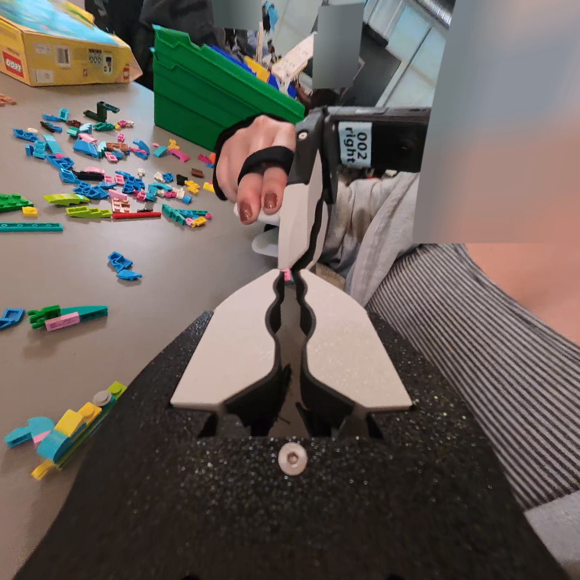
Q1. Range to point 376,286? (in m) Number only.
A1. 0.254

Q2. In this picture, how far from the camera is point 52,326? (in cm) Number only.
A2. 15.3

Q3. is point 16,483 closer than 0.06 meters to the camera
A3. No.

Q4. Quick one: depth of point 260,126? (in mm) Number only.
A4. 192

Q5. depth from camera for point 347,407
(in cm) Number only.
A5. 6.5

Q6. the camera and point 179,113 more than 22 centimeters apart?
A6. Yes.

